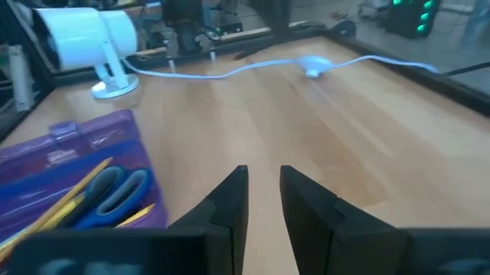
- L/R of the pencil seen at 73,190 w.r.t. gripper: left
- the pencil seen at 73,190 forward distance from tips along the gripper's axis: 0.134 meters
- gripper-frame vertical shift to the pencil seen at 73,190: 0.091 meters down
